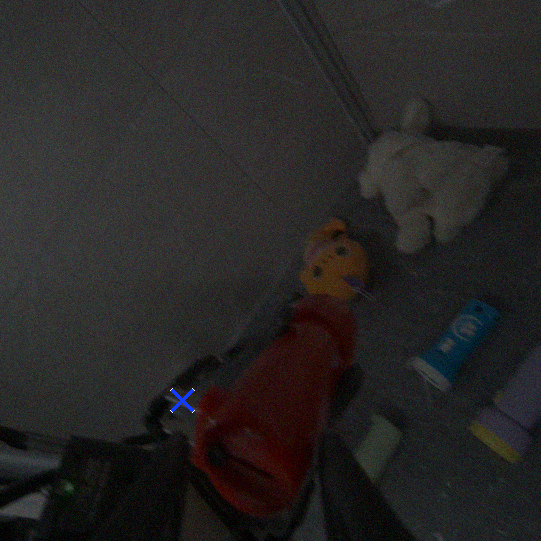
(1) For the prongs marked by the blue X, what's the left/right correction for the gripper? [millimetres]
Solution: 38 millimeters left
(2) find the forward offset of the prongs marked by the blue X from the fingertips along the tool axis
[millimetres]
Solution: 45 millimeters
